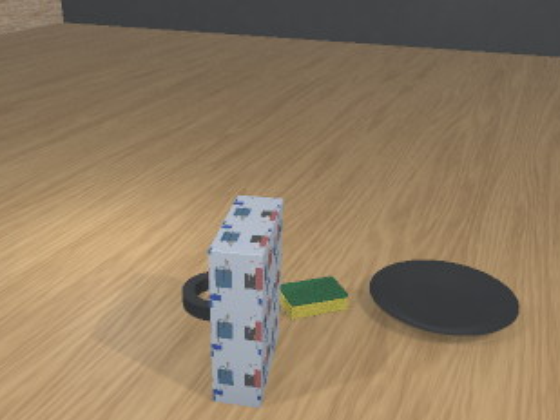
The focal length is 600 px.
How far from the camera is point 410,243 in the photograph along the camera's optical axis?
45.70 inches

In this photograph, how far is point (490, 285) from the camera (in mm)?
990

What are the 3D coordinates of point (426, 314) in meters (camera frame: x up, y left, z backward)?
(-0.163, -0.225, -0.931)

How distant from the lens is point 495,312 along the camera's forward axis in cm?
93.1

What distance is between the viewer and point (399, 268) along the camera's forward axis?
3.373 feet

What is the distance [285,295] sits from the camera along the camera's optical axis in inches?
36.25

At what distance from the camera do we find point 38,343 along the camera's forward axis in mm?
833

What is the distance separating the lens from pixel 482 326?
0.89m

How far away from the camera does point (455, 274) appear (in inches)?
40.39

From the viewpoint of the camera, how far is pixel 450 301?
0.97 metres
